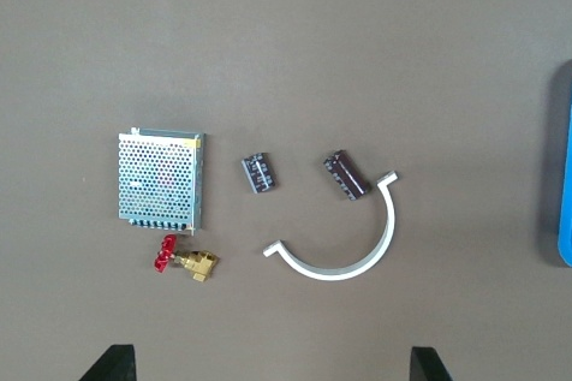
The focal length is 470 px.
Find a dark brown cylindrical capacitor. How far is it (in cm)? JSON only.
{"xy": [339, 164], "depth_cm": 58.5}
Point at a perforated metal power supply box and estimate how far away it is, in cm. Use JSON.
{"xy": [160, 161], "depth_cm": 58.4}
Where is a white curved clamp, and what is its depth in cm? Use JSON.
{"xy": [307, 269], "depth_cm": 61.4}
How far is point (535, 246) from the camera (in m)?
0.61
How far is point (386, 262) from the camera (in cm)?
62.5
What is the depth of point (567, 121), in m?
0.58
